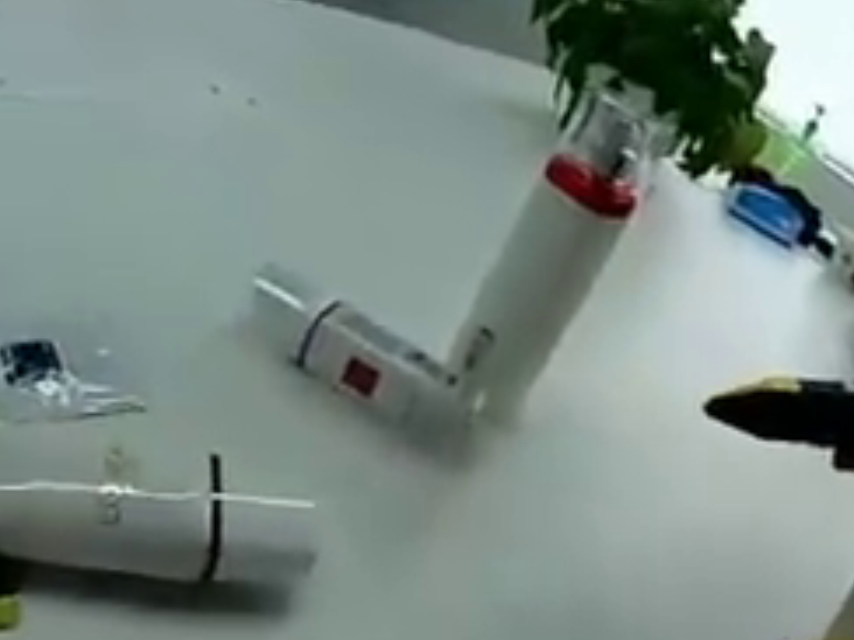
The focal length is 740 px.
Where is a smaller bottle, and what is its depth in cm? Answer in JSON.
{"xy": [575, 215], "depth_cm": 30.7}
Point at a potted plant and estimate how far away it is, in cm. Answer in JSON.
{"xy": [659, 47], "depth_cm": 86.1}
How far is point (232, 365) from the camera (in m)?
0.333
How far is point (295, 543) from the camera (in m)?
0.228
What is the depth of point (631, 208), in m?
0.312
